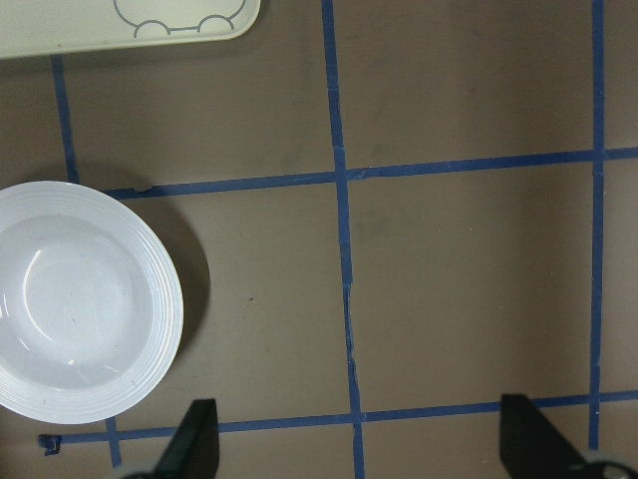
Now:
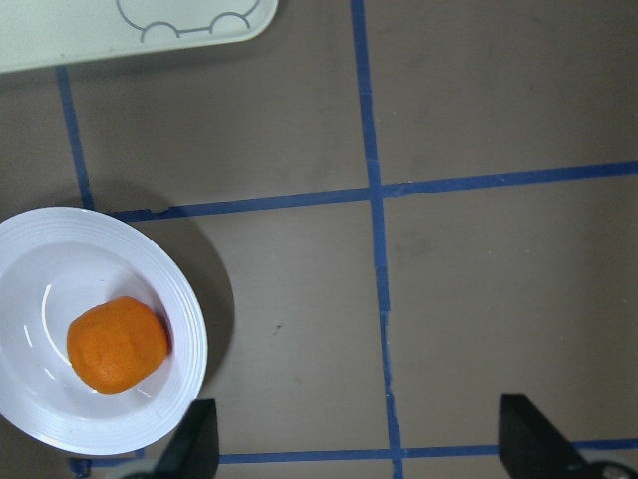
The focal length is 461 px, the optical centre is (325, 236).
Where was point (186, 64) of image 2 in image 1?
[174, 57]
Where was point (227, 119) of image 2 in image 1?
[210, 107]
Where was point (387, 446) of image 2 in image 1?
[348, 411]
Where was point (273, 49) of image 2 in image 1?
[253, 48]
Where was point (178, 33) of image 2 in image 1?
[169, 30]
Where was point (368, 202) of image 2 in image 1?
[334, 184]
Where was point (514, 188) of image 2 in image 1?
[459, 174]
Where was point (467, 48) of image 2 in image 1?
[418, 54]
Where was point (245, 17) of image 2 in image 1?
[230, 19]
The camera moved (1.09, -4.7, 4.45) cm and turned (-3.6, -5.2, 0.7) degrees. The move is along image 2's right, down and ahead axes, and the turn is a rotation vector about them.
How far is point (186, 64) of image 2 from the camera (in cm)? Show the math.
In image 1: (174, 57)
Lens distortion: small
Without the rotation = (174, 57) rotated by (3.6, 5.2, -0.7) degrees = (213, 30)
Shift in y = 30 - 64 = -34 px
Pixels from centre = 30 - 236 = -206 px
Depth = (focal length * move down - pixels from centre * move ahead) / shift = (461 * (-4.7) - (-206) * 4.45) / (-34) = (-2166.7 - (-916.7)) / (-34) = -1250 / (-34) = 36.8 cm
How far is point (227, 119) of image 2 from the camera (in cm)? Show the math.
In image 1: (210, 107)
Lens distortion: small
Without the rotation = (210, 107) rotated by (3.6, 5.2, -0.7) degrees = (250, 79)
Shift in y = 79 - 119 = -40 px
Pixels from centre = 79 - 236 = -157 px
Depth = (focal length * move down - pixels from centre * move ahead) / shift = (461 * (-4.7) - (-157) * 4.45) / (-40) = (-2166.7 - (-698.65)) / (-40) = -1468.05 / (-40) = 36.7 cm
